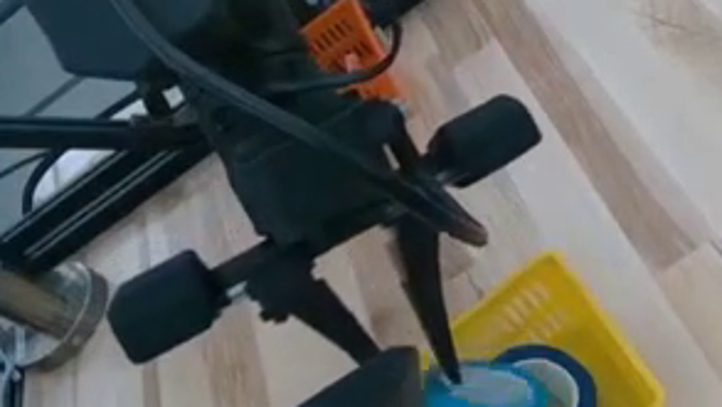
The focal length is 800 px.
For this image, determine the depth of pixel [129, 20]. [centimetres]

about 26.5 centimetres

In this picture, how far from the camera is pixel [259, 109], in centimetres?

about 28.5 centimetres

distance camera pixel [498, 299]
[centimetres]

about 42.3 centimetres

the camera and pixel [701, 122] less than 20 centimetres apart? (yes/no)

no

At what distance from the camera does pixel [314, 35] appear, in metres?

about 0.688 metres

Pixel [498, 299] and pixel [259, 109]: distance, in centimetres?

about 19.3 centimetres

